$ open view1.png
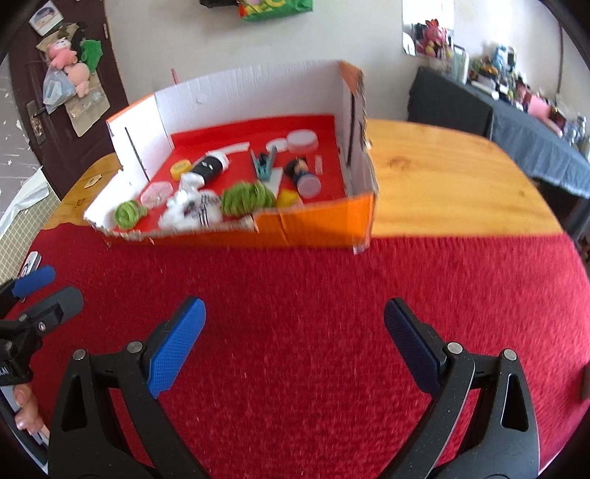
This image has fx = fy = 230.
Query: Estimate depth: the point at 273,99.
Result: 26.8 centimetres
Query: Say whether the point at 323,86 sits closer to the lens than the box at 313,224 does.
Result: no
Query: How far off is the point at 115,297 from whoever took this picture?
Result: 15.5 centimetres
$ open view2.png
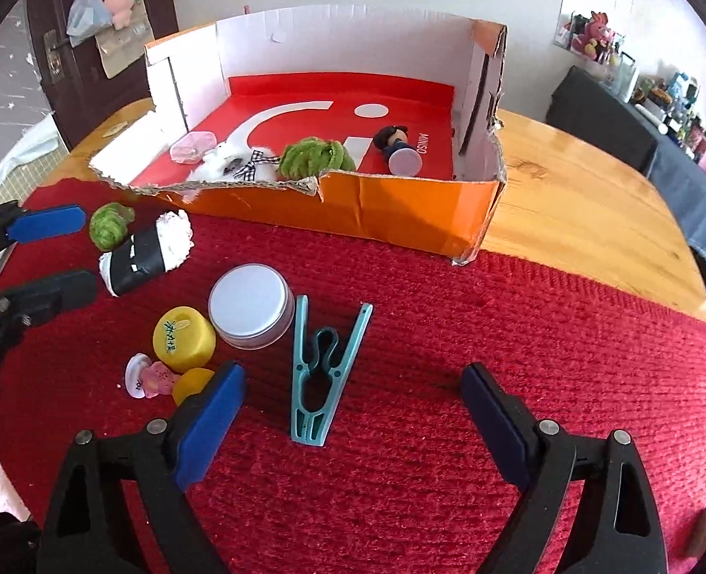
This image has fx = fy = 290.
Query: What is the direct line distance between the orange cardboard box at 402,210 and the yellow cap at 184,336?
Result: 10.8 centimetres
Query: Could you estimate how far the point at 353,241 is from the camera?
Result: 15.5 centimetres
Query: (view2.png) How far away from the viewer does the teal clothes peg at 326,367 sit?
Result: 10.8 centimetres
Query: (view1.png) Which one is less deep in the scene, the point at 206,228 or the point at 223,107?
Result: the point at 206,228
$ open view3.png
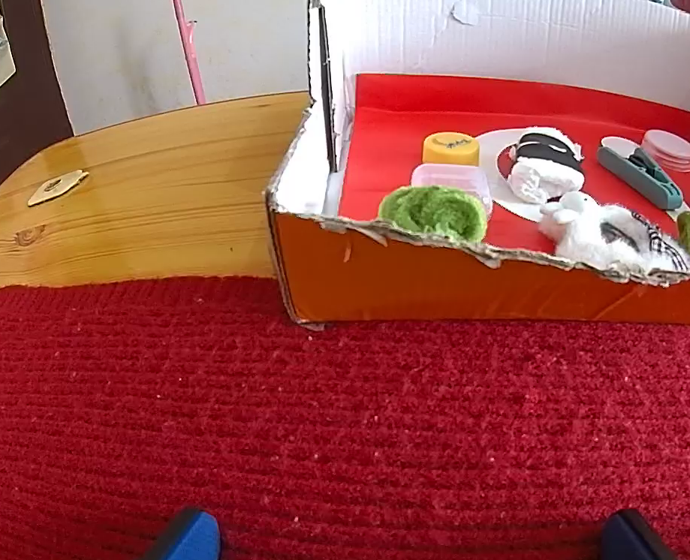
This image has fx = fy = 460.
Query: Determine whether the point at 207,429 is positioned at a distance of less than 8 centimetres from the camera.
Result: no
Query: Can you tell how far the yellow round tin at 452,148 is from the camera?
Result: 22.7 centimetres
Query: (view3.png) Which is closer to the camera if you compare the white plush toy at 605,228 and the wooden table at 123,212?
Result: the white plush toy
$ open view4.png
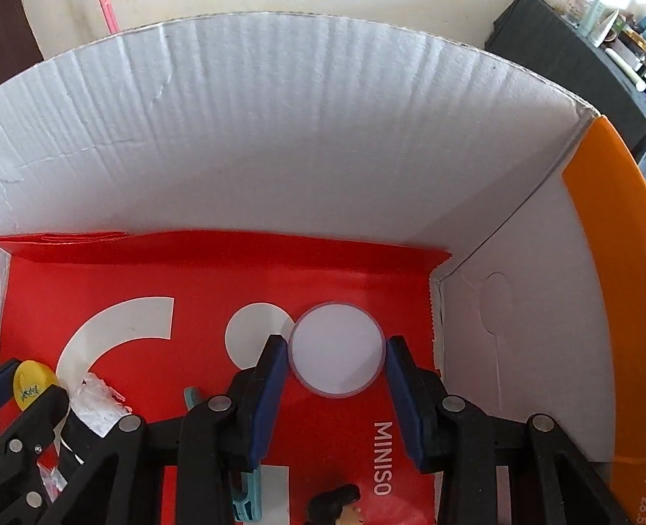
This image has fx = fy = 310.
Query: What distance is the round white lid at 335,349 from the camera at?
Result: 11.4 centimetres
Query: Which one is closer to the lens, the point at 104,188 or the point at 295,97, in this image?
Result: the point at 295,97
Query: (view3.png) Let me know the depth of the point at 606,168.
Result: 23.8 centimetres
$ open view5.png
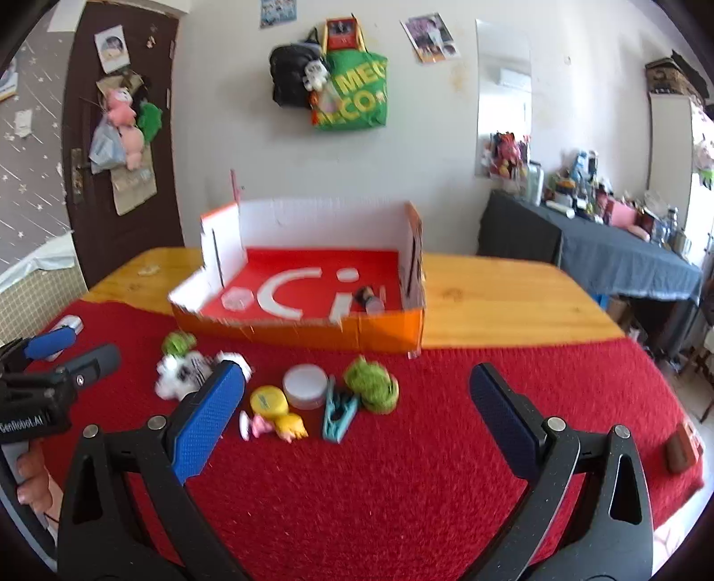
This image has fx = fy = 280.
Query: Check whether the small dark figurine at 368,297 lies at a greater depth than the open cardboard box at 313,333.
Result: yes
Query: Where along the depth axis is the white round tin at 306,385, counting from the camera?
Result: 21.6 centimetres
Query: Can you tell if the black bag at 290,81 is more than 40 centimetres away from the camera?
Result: yes
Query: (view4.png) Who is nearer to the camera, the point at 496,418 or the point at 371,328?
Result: the point at 496,418
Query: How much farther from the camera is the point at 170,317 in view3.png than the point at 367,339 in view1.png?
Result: 4.2 centimetres
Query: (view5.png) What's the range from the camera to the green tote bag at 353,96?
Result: 95.7 centimetres
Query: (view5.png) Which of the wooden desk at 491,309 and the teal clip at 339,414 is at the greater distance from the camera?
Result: the wooden desk
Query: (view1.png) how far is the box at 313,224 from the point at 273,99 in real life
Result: 22.3 centimetres
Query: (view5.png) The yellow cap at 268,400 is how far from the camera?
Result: 19.7 centimetres
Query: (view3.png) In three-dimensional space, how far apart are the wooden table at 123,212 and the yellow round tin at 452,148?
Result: 18.8 centimetres
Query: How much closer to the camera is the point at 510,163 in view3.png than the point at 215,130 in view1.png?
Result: 6.3 centimetres
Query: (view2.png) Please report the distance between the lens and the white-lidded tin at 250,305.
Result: 12.1 centimetres
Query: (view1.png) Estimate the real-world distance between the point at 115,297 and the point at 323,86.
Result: 33.1 centimetres
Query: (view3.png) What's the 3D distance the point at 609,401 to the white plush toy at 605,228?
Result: 7.4 centimetres
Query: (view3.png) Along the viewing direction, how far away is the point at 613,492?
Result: 9.6 centimetres
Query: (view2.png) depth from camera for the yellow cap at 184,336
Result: 11.2 centimetres
